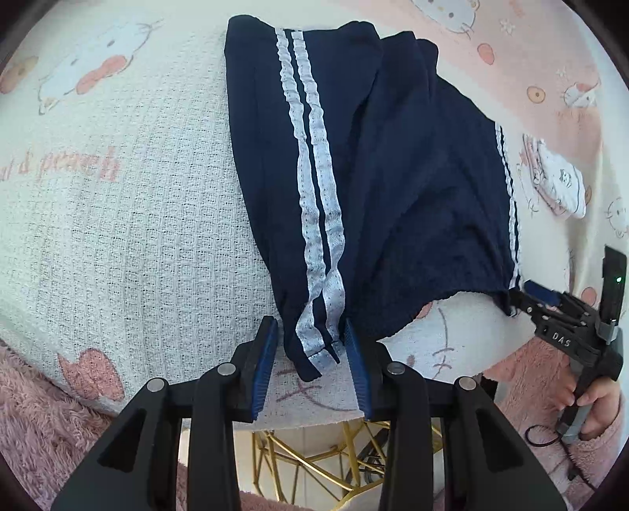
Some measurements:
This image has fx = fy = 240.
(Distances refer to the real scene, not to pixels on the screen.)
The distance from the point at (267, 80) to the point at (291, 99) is two centimetres.
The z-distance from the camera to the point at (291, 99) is twelve centimetres.
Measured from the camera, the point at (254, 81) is twelve centimetres away.
